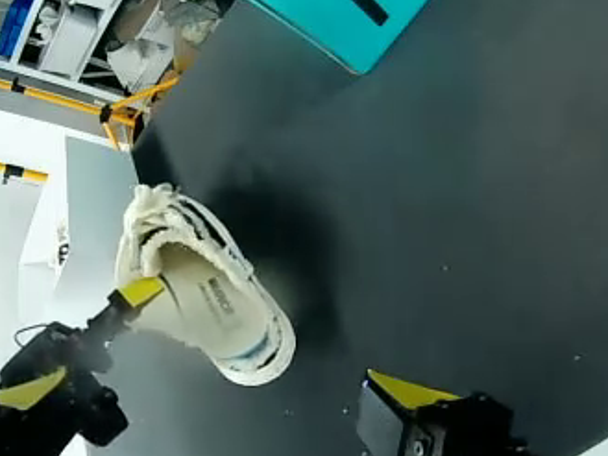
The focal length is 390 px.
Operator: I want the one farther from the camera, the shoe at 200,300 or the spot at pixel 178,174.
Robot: The spot at pixel 178,174 is further.
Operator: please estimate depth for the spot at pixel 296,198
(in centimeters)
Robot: About 37.9 cm from the camera.
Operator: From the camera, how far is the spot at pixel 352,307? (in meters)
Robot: I'd estimate 0.313 m.
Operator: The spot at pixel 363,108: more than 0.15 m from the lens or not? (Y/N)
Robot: Y.
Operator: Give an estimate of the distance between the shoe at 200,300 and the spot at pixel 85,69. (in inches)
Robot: Somewhere around 98.6 in.
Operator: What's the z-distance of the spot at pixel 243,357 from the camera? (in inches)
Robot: 12.1 in from the camera.
